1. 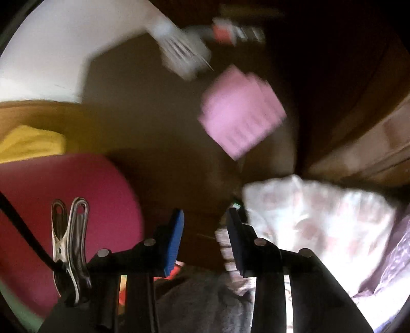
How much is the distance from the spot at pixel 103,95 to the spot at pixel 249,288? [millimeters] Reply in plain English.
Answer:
Straight-line distance, the spot at pixel 103,95 to the spot at pixel 249,288: 430 mm.
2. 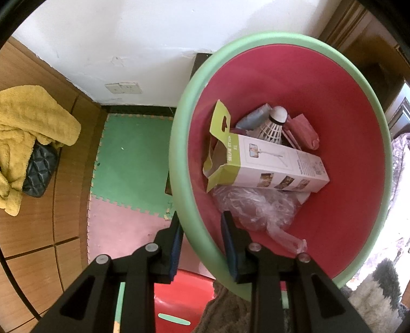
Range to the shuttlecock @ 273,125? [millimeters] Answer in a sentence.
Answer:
The camera sees the shuttlecock @ 273,125 at a depth of 210 mm.
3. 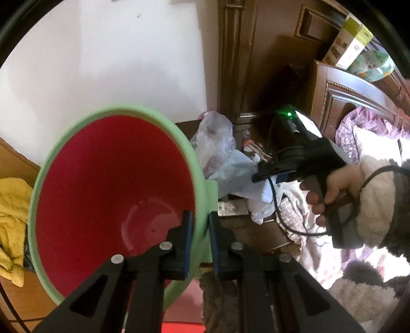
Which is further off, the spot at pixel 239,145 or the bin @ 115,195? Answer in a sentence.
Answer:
In this photo, of the spot at pixel 239,145 and the bin @ 115,195, the more distant one is the spot at pixel 239,145.
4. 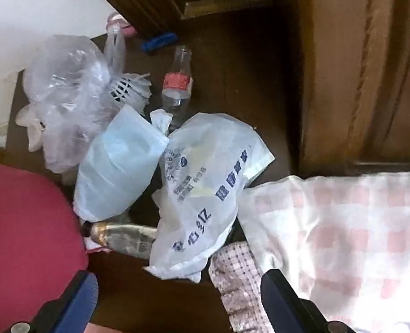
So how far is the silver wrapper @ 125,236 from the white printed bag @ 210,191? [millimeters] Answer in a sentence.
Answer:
In the real scene, the silver wrapper @ 125,236 and the white printed bag @ 210,191 are separated by 117 mm, point to point.
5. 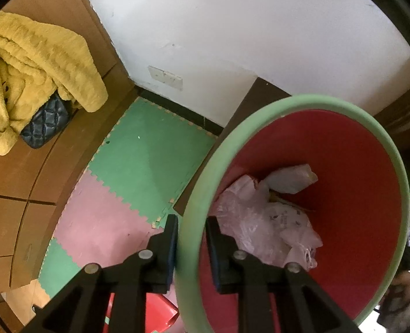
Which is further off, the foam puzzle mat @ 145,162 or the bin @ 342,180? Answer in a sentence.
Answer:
In this photo, of the foam puzzle mat @ 145,162 and the bin @ 342,180, the more distant one is the foam puzzle mat.
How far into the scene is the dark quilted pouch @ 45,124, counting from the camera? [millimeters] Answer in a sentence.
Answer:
Along the camera's viewing axis, the dark quilted pouch @ 45,124 is 409 mm out.
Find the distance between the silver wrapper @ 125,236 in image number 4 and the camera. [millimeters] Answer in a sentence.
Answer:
The silver wrapper @ 125,236 in image number 4 is at a depth of 266 mm.
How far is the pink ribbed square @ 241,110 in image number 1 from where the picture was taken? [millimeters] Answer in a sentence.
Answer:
The camera sees the pink ribbed square @ 241,110 in image number 1 at a depth of 142 mm.
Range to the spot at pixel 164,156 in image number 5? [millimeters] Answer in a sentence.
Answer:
The camera sees the spot at pixel 164,156 in image number 5 at a depth of 922 mm.
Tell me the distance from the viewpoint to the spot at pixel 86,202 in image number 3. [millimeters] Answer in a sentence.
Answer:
Relative to the camera, the spot at pixel 86,202 in image number 3 sits at a depth of 188 mm.
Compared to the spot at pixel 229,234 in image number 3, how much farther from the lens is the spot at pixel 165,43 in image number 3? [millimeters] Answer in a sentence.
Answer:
With the spot at pixel 229,234 in image number 3 set to zero depth, the spot at pixel 165,43 in image number 3 sits at 137 mm.
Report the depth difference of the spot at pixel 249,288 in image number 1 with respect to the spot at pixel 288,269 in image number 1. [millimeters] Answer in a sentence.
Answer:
Relative to the camera, the spot at pixel 249,288 in image number 1 is deeper than the spot at pixel 288,269 in image number 1 by 137 mm.
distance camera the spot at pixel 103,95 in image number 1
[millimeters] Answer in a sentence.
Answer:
The camera's distance to the spot at pixel 103,95 in image number 1 comes out to 231 mm.
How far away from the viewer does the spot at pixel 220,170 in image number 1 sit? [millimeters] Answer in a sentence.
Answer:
The camera's distance to the spot at pixel 220,170 in image number 1 comes out to 188 mm.
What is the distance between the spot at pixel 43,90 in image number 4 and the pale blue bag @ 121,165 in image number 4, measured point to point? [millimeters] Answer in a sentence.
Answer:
In the real scene, the spot at pixel 43,90 in image number 4 and the pale blue bag @ 121,165 in image number 4 are separated by 110 mm, point to point.
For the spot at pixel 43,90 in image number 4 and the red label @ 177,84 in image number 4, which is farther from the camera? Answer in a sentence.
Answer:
Of the pair the spot at pixel 43,90 in image number 4 and the red label @ 177,84 in image number 4, the one farther out is the red label @ 177,84 in image number 4.
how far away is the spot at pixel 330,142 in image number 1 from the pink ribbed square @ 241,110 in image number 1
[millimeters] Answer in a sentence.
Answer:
From the pink ribbed square @ 241,110 in image number 1 to the spot at pixel 330,142 in image number 1 it is 88 mm.
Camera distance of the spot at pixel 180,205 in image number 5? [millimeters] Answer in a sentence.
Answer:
The spot at pixel 180,205 in image number 5 sits 350 mm from the camera.
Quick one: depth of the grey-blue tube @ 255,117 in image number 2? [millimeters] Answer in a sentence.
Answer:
Relative to the camera, the grey-blue tube @ 255,117 in image number 2 sits at a depth of 217 mm.
